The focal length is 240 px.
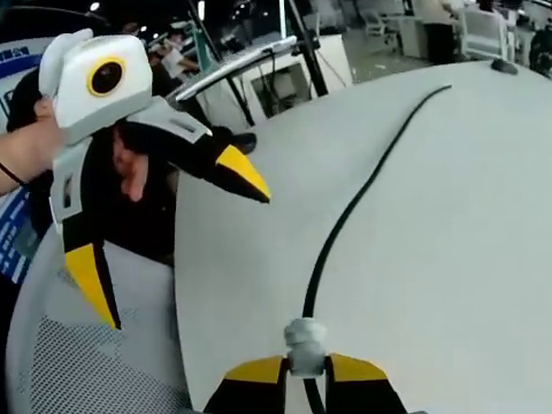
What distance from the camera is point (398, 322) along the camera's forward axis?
0.470 ft

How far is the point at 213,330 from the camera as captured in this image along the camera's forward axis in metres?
0.196

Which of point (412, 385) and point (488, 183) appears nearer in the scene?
point (412, 385)

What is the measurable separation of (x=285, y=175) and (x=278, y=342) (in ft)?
0.693

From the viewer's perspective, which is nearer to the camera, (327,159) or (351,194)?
(351,194)

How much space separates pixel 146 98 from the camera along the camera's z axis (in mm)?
154

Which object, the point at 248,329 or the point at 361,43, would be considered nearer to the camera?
the point at 248,329

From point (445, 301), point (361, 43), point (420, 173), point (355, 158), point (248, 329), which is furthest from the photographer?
point (361, 43)

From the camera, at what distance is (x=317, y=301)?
0.181 meters

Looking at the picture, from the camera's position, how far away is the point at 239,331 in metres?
0.186

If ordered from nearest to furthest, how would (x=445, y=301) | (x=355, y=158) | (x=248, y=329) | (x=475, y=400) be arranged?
(x=475, y=400), (x=445, y=301), (x=248, y=329), (x=355, y=158)

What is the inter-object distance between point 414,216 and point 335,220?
78mm

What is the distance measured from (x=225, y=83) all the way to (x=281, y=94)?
3.731 feet

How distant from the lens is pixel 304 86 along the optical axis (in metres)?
1.879

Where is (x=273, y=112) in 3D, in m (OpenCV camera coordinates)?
(-0.042, -0.965, 2.342)

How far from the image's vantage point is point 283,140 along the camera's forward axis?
394 mm

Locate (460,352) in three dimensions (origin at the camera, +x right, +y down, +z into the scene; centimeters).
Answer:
(12.5, 9.5, 10.7)

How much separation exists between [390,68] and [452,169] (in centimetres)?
317.0

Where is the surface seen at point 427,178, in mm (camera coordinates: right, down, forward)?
(162, -35, 227)

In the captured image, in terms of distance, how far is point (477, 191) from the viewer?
0.189 metres

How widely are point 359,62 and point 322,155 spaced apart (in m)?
3.610

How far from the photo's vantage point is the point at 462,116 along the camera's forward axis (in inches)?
11.34

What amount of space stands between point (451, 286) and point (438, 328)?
0.036 meters
